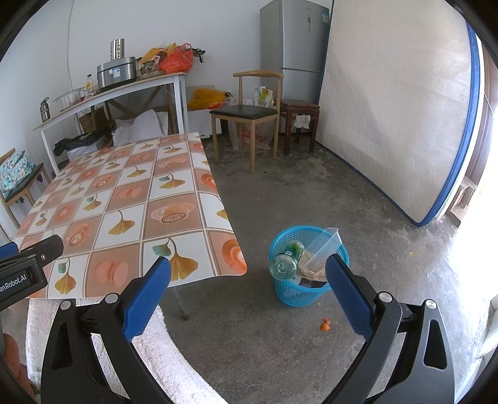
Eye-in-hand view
(1) I'm about to grab the bottle seen at <284, 263>. How wide is it? Report lengths in m. Digits only.
Solution: 0.061
